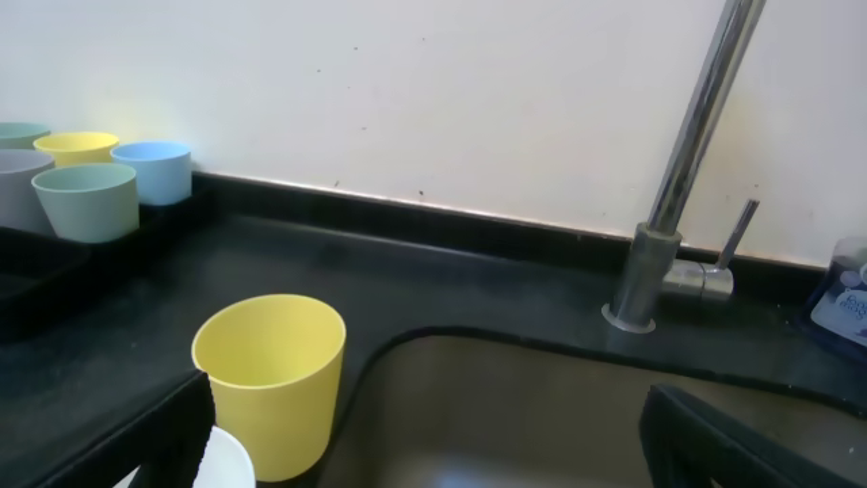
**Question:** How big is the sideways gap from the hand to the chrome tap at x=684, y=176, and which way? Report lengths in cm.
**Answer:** right by 19.8

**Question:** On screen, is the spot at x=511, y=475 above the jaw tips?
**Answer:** no

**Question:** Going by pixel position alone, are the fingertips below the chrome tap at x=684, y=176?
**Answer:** yes

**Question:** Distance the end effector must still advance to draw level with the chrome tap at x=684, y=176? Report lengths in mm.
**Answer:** 270

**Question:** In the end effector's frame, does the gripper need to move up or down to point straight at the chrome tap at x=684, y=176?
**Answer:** down

